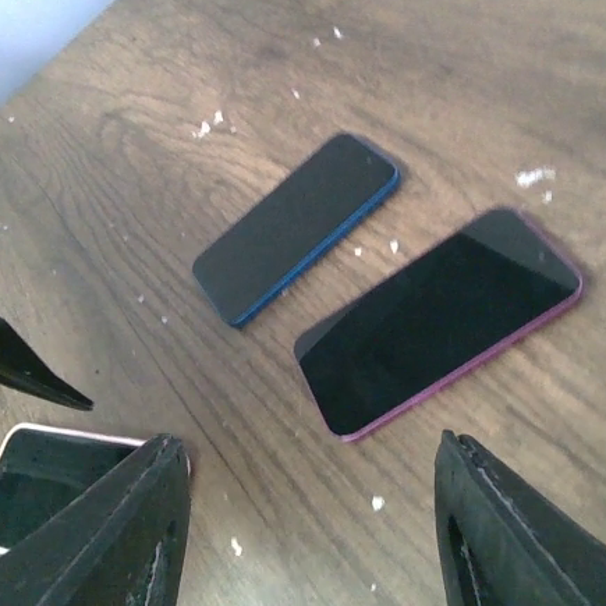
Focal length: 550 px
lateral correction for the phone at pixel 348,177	Right
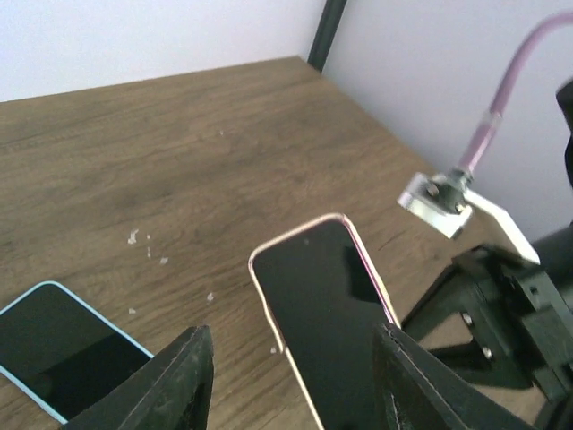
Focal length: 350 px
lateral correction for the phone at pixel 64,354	Left
